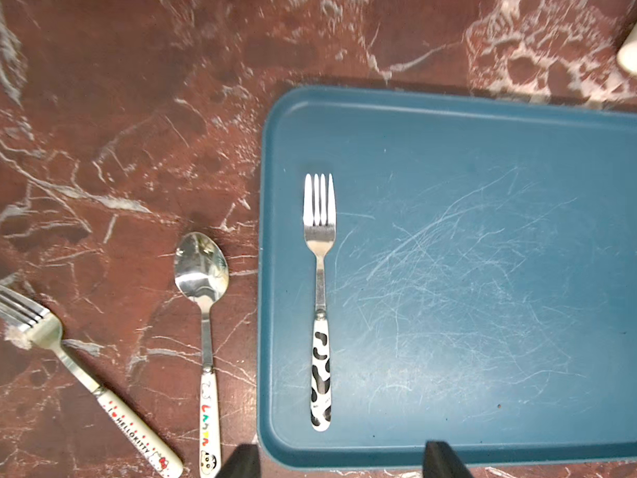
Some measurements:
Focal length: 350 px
Input: If the matching fork near (16, 308) were slid straight toward the spoon near (200, 262), would it move left or right across the image?
Output: right
Input: With respect to the spoon near (200, 262), does a rightward slide of the gripper in the camera image move it toward it or away from it?
Output: away from it
Input: If only the right half of the picture were kept, would the part of the blue tray near (524, 258) be cropped out?
Output: no
